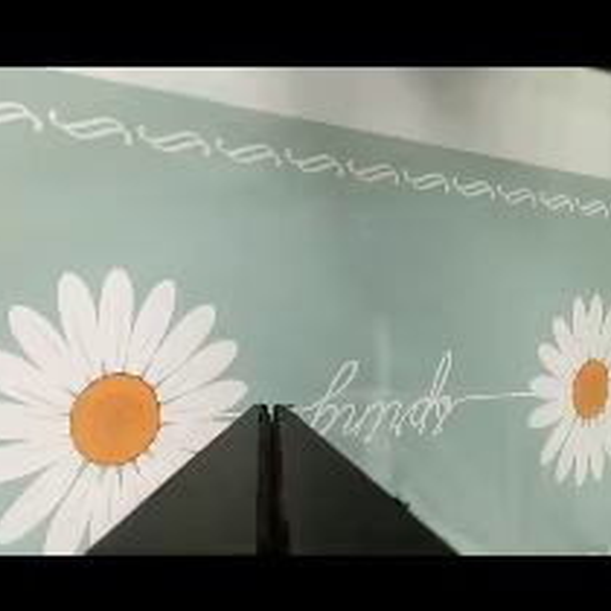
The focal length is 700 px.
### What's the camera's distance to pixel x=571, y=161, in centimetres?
42.4 cm

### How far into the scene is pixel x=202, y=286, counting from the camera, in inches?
11.6 in

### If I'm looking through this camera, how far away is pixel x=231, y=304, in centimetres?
30.3 cm

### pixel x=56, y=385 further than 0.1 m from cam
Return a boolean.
true

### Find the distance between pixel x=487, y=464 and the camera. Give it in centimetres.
40.1 cm

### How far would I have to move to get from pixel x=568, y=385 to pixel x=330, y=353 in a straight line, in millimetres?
184 mm

